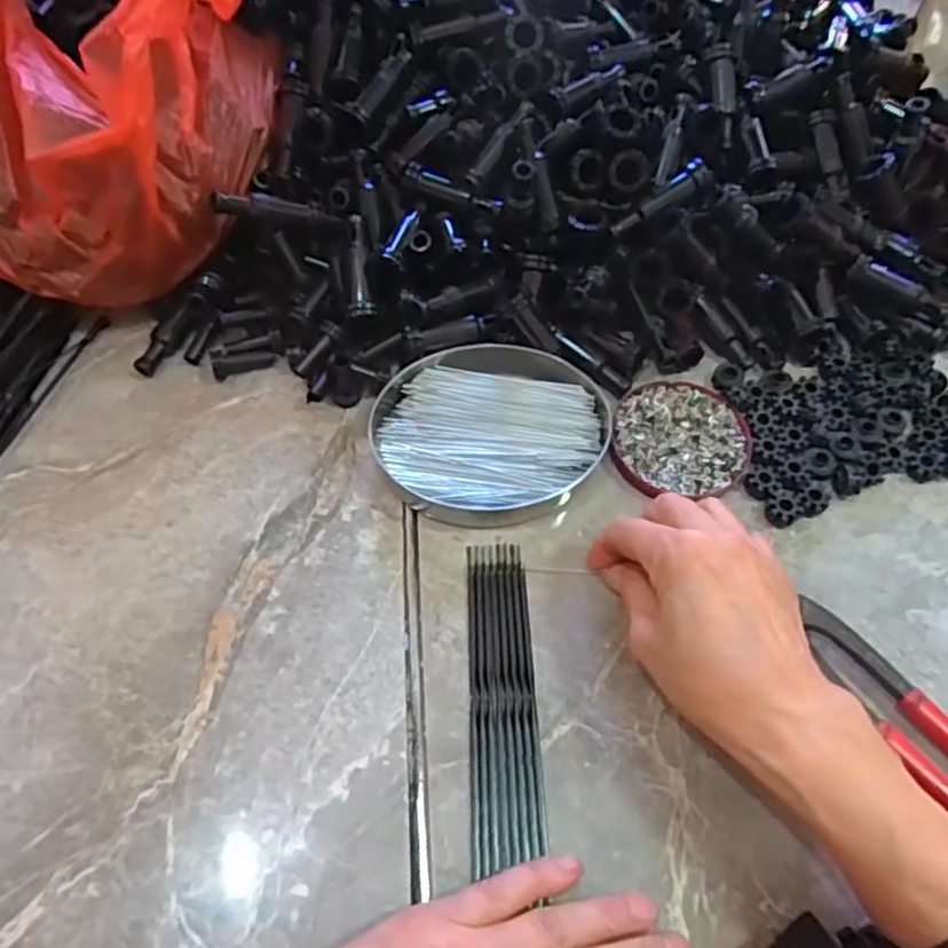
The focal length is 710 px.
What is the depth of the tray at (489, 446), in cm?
42.1
